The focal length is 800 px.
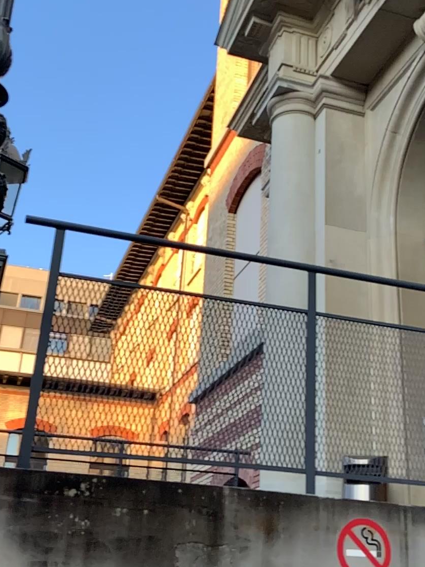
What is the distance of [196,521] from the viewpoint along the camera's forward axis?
2.55 meters

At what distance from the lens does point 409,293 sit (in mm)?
3510

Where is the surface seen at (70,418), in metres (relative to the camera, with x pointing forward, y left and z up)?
(2.98, 0.51, -0.49)

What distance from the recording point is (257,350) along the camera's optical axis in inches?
129

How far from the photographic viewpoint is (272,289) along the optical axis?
337cm

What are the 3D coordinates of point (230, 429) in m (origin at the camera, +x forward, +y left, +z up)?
(3.15, -0.07, -0.57)

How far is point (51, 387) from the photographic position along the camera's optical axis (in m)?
2.96

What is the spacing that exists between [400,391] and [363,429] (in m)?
0.25

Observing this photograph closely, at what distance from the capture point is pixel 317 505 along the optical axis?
2677 mm

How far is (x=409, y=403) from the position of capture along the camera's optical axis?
3.38m

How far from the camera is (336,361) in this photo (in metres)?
3.34

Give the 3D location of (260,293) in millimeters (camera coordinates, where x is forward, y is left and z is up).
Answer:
(3355, -202, -40)

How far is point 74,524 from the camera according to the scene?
2.43 m
